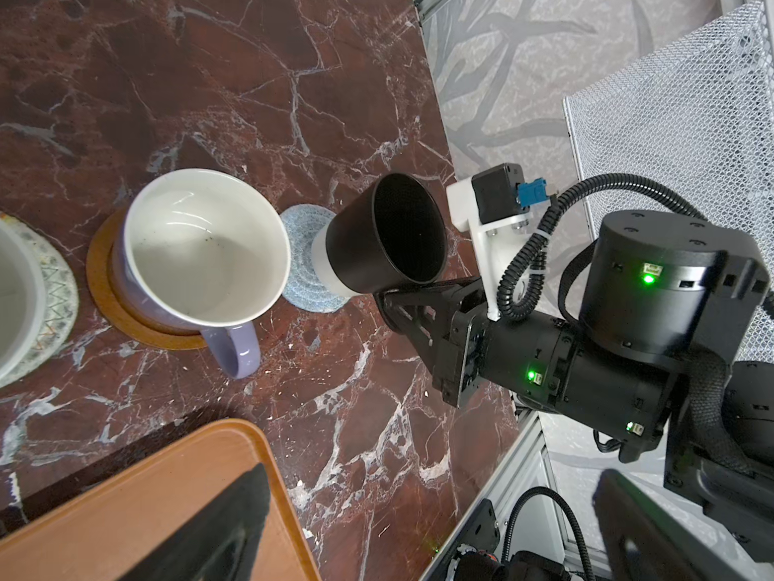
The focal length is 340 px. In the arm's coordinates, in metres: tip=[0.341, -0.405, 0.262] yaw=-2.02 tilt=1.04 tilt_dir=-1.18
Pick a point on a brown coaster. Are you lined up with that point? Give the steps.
Brown coaster: at (138, 329)
Spot straight below the gripper: (176, 423)
Error right in the picture: about -0.033 m
Error up in the picture: about 0.062 m
Picture right, in the arm's axes = (cos(yaw), sin(yaw)) = (cos(-2.02), sin(-2.02)) = (-0.434, -0.901)
Picture up, in the arm's axes = (-sin(yaw), cos(yaw)) = (0.901, -0.434)
Move = error right * picture right + error up * picture up = -0.033 * (-0.434, -0.901) + 0.062 * (0.901, -0.434) = (0.070, 0.003) m
New position = tip + move = (0.341, -0.405) + (0.070, 0.003) = (0.411, -0.402) m
Distance to move = sqrt(0.070^2 + 0.003^2) = 0.070 m
Lined up (within 0.02 m)? 0.070 >= 0.02, so no
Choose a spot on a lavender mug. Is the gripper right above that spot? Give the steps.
Lavender mug: at (216, 216)
Spot straight below the gripper: (176, 423)
Error right in the picture: about -0.010 m (measured parallel to the ground, though from here the point appears right of the landing spot)
Error up in the picture: about 0.133 m
Picture right, in the arm's axes = (cos(yaw), sin(yaw)) = (cos(-2.02), sin(-2.02)) = (-0.434, -0.901)
Picture up, in the arm's axes = (-sin(yaw), cos(yaw)) = (0.901, -0.434)
Move = error right * picture right + error up * picture up = -0.010 * (-0.434, -0.901) + 0.133 * (0.901, -0.434) = (0.124, -0.049) m
New position = tip + move = (0.341, -0.405) + (0.124, -0.049) = (0.465, -0.454) m
Distance to move = sqrt(0.124^2 + (-0.049)^2) = 0.133 m
Lined up (within 0.02 m)? 0.133 >= 0.02, so no
